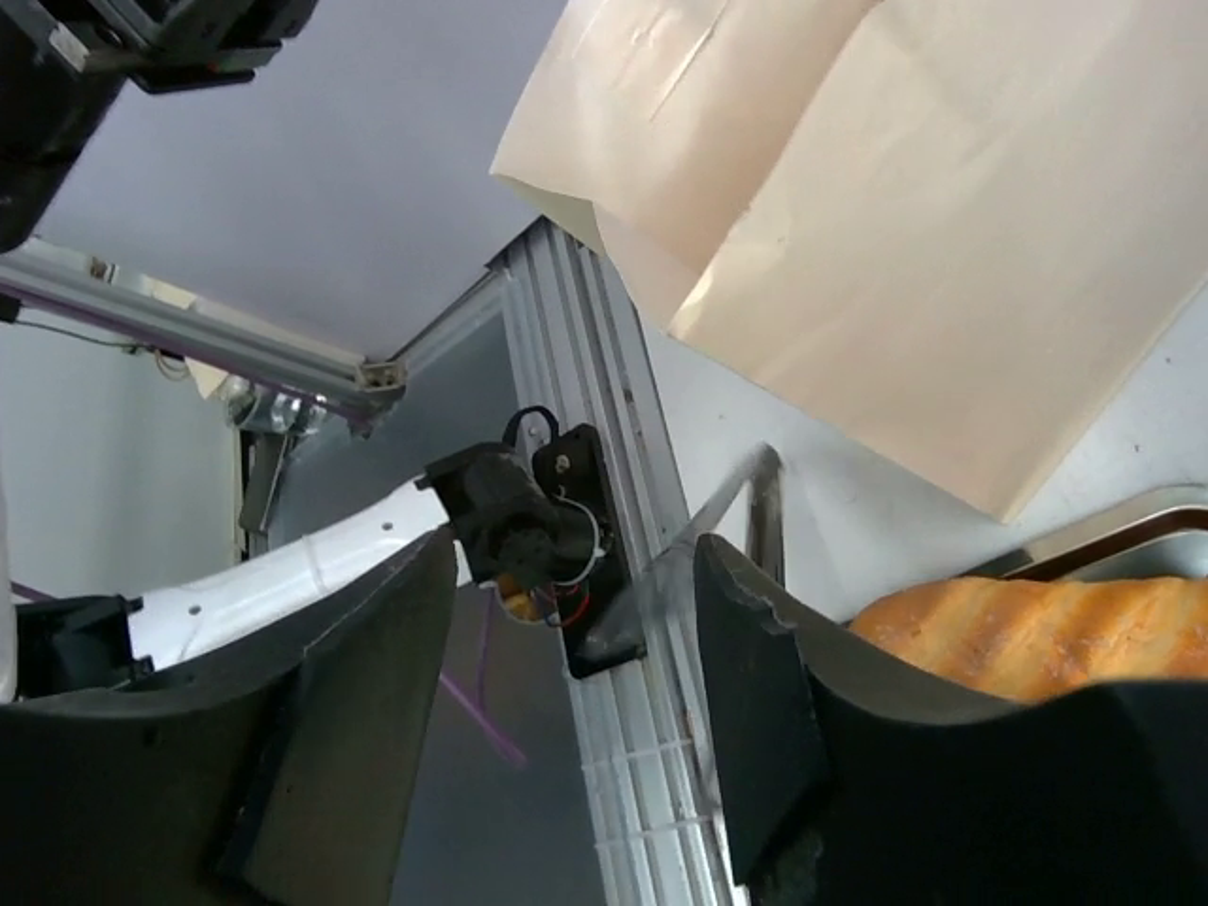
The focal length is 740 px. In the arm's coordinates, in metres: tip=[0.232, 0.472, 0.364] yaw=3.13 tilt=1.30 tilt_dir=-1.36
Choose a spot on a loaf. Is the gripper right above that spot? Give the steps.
Loaf: pixel (1012, 640)
Spot straight below the gripper: (959, 654)
Offset right in the image ~ 0.026 m
Offset up in the image ~ 0.005 m
Image right, in the arm's axes = (cos(yaw), sin(yaw)) = (cos(3.13), sin(3.13)) = (-1.000, 0.012)
Image up, in the arm's axes = (-sin(yaw), cos(yaw)) = (-0.012, -1.000)
Move = offset right * image right + offset up * image up = 0.026 * (-1.000, 0.012) + 0.005 * (-0.012, -1.000) = (-0.026, -0.005) m
New position = tip + move = (0.232, 0.472) + (-0.026, -0.005) = (0.206, 0.467) m
Distance to move = sqrt((-0.026)**2 + (-0.005)**2) = 0.026 m
Lined up (within 0.02 m)? 0.026 >= 0.02, so no
